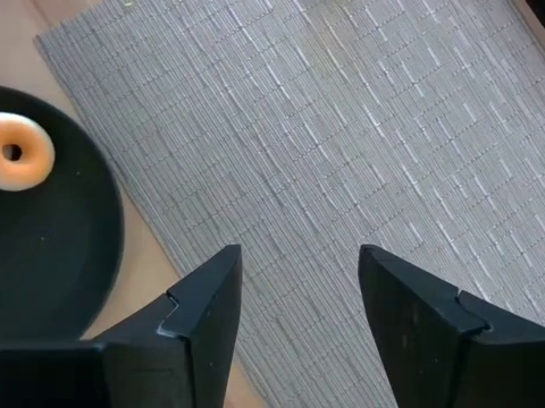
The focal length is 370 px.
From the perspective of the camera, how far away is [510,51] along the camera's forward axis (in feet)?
1.030

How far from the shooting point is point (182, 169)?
0.906ft

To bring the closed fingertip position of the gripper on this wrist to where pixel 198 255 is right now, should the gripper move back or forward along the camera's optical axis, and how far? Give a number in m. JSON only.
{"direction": "forward", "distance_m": 0.164}

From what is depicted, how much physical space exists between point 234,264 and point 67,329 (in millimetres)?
218

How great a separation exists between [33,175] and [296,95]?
7.68 inches

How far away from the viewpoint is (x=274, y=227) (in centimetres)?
28.1

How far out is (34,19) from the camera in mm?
274

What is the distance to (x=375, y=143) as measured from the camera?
295mm

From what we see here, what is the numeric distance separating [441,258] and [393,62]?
0.537 feet

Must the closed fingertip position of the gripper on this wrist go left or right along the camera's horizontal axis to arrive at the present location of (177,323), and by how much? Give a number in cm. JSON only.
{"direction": "left", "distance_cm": 2.7}

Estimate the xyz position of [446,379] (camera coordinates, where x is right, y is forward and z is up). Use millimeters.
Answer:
(31, 65, -31)

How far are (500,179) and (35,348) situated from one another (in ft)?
1.130

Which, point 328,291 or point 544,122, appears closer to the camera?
point 328,291

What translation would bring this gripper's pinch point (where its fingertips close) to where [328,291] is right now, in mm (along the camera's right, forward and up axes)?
(32, 173, -48)

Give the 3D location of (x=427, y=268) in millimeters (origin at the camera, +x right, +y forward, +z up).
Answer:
(123, 292, -51)

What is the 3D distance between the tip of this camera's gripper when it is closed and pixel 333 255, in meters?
0.180

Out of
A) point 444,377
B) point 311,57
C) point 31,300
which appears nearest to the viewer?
point 444,377

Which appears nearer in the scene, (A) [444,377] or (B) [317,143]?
(A) [444,377]

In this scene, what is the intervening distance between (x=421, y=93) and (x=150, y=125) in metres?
0.217

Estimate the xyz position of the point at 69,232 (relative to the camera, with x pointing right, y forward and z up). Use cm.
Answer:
(-14.0, 25.6, -2.0)

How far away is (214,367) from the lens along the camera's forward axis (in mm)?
73

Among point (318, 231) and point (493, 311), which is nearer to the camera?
point (493, 311)

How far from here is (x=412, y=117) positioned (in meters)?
0.300

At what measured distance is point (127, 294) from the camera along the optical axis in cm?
26.5

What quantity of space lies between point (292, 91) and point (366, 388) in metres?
0.236

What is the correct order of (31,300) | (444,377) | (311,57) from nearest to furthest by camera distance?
(444,377)
(31,300)
(311,57)

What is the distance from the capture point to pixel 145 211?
0.889 feet
